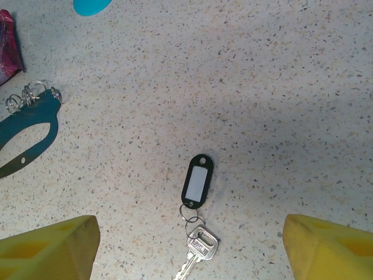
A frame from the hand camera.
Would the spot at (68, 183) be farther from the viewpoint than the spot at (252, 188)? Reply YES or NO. YES
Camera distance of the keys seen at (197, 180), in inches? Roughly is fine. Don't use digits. eight inches
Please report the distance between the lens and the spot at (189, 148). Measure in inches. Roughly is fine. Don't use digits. eight inches
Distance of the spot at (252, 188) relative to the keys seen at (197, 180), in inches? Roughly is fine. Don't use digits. two inches
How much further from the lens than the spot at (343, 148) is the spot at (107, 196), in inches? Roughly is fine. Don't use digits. two inches
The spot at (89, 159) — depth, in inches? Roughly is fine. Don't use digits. ten inches
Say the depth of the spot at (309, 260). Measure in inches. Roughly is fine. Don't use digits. three inches
